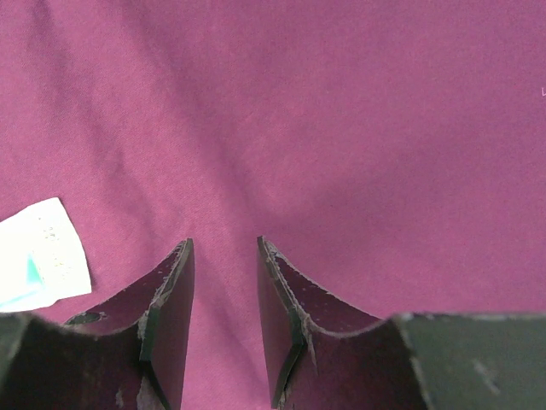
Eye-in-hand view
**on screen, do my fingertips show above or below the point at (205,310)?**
Above

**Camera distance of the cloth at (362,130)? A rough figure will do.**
0.22 m

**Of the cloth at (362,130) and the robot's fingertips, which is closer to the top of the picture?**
The cloth at (362,130)

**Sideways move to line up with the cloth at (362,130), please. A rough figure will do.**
Right by 0.08 m

